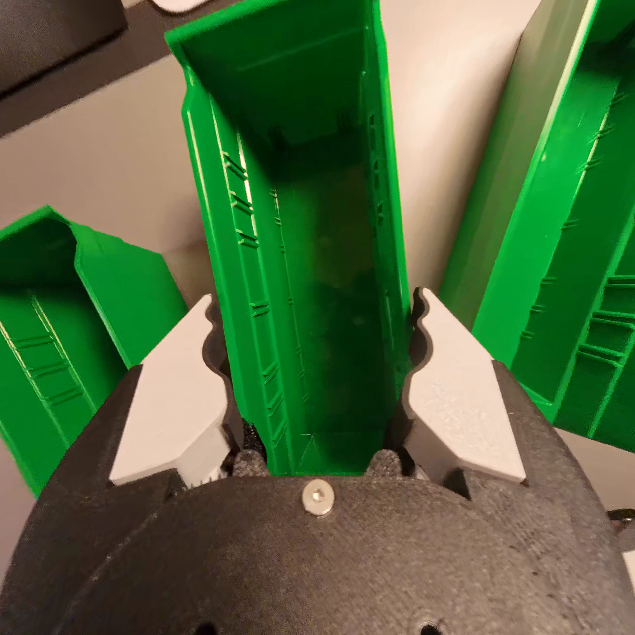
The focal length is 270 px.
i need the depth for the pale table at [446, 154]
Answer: 22 centimetres
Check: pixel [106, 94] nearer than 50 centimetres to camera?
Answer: yes
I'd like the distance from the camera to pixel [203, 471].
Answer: 7 centimetres
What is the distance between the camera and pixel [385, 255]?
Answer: 16 centimetres
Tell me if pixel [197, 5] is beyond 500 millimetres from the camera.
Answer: no
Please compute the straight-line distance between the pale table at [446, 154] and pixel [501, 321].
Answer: 15 centimetres
